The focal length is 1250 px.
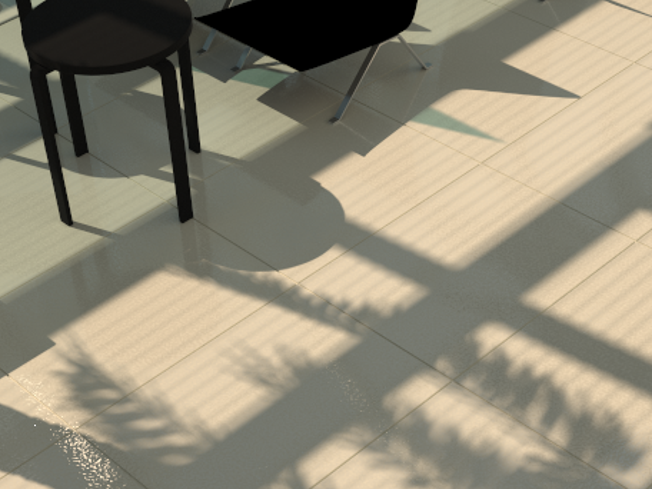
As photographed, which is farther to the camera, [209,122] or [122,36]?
[209,122]

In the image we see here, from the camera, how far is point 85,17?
205 inches

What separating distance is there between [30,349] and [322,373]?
114 centimetres

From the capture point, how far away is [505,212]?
542 cm

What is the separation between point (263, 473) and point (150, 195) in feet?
5.74

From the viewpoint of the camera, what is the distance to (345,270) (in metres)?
5.14

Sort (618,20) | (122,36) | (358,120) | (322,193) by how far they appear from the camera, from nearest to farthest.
(122,36)
(322,193)
(358,120)
(618,20)

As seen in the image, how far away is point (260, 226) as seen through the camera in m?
5.39

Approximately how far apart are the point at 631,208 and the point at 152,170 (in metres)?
2.09

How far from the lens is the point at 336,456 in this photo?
4320mm

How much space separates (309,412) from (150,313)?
0.85 m

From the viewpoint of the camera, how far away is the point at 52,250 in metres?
5.29

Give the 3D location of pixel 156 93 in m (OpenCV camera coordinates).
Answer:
(-0.82, -0.71, 6.25)

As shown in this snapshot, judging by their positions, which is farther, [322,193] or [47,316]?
[322,193]

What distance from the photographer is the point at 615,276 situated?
507cm

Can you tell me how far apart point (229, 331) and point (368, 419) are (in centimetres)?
72

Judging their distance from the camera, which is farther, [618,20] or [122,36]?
[618,20]

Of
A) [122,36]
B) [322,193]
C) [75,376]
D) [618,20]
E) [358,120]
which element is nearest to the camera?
[75,376]

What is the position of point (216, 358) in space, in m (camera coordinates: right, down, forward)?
(-0.42, 0.43, 4.74)

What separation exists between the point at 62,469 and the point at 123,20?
188 cm

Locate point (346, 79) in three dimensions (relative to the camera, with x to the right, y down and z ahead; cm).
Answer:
(10, -78, 630)

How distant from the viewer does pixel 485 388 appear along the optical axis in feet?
15.0

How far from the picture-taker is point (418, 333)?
4827mm
